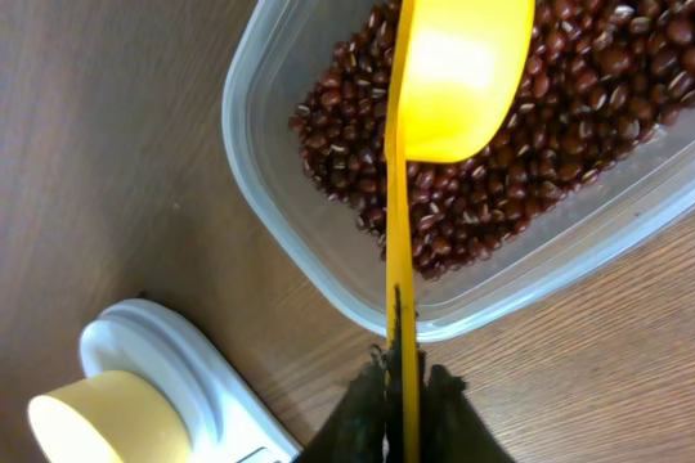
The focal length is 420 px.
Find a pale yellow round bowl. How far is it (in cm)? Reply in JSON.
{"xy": [104, 419], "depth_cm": 26.5}
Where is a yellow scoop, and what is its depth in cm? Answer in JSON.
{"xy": [461, 46], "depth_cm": 11.4}
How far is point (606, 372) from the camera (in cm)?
19.5
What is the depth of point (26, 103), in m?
0.320
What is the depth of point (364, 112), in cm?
15.0
